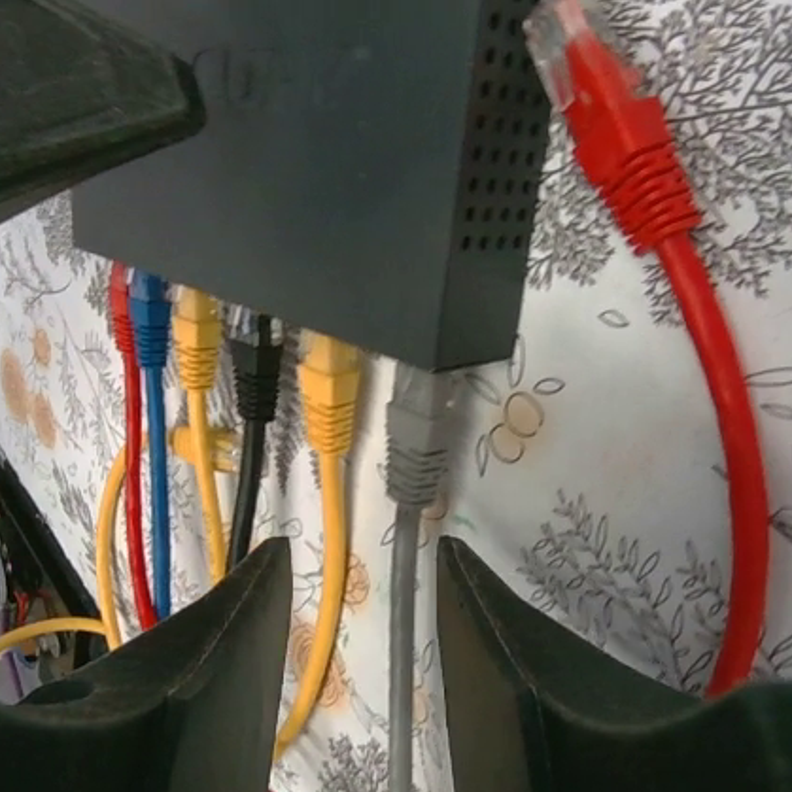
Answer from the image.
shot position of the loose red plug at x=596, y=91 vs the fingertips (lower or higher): higher
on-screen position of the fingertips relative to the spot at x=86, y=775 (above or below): above
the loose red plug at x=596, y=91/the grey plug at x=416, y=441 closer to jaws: the grey plug
